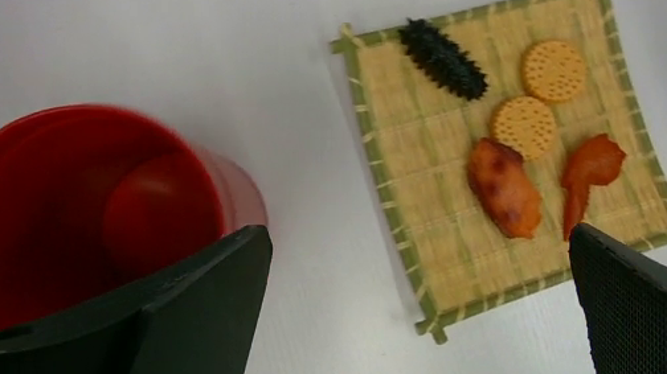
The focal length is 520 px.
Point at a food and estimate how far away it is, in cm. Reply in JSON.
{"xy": [508, 197], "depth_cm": 35.7}
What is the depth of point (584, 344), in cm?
38.2
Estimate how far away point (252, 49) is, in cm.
36.1
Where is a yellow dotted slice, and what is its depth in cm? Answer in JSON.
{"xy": [524, 124], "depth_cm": 37.3}
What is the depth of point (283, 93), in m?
0.362
